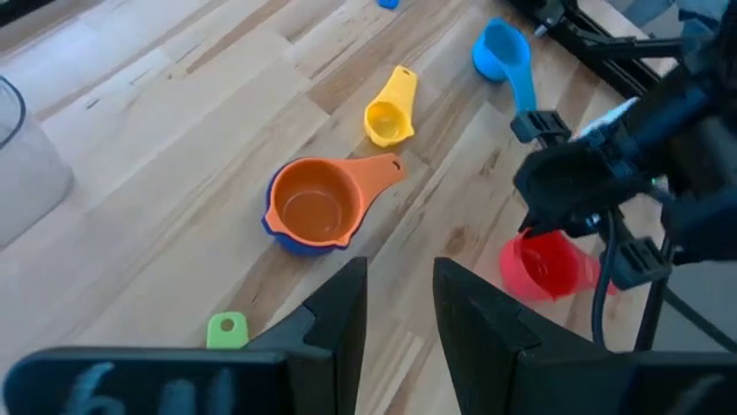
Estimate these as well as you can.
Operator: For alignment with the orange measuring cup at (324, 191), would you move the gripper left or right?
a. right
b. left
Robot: b
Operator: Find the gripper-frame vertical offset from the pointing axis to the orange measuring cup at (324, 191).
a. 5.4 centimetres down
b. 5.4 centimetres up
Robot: a
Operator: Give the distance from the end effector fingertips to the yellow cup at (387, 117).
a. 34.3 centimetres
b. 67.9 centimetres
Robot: a
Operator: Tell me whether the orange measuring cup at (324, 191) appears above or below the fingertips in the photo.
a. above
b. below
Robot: a
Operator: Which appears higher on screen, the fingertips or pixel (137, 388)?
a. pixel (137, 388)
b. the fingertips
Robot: b
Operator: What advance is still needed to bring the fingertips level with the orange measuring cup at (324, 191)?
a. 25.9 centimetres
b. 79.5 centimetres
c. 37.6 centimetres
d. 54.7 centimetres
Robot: a
